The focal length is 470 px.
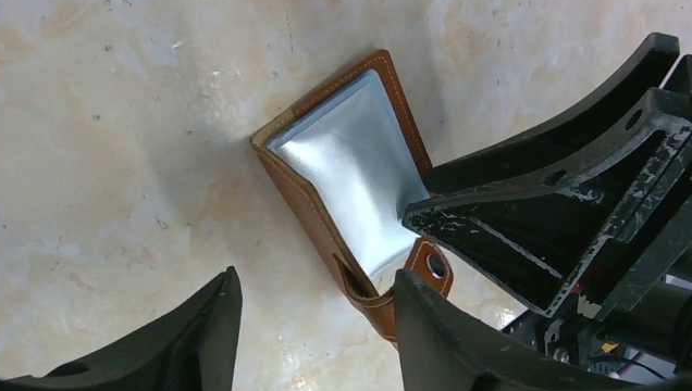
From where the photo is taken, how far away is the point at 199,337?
3.47 inches

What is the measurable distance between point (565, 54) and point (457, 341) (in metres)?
0.314

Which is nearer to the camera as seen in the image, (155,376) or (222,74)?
(155,376)

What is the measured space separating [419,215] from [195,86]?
4.72 inches

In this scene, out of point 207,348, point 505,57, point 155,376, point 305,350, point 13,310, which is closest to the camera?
point 155,376

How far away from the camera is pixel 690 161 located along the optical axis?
0.158m

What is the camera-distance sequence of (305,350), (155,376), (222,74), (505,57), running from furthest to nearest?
(505,57)
(305,350)
(222,74)
(155,376)

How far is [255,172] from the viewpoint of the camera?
8.53 inches

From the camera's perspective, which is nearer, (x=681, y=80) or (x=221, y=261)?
(x=681, y=80)

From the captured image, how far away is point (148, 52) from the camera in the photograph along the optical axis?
182mm

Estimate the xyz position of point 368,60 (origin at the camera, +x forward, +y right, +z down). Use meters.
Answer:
(0.240, 0.011, -0.068)

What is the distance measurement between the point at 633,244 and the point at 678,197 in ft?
0.088

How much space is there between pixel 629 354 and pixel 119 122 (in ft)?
1.719

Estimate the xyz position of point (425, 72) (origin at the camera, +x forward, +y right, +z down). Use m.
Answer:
(0.268, 0.044, -0.068)

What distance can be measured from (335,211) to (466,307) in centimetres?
14.7

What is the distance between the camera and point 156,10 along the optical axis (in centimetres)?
18.1

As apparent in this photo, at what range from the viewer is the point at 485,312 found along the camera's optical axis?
1.121 feet

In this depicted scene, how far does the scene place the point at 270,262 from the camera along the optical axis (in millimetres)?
229

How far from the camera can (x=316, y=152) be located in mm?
221

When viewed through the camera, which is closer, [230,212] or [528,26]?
[230,212]

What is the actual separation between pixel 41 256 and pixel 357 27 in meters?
0.174

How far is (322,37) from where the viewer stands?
226 mm

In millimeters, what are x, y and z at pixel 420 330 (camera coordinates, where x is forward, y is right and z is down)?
(104, 16, 30)
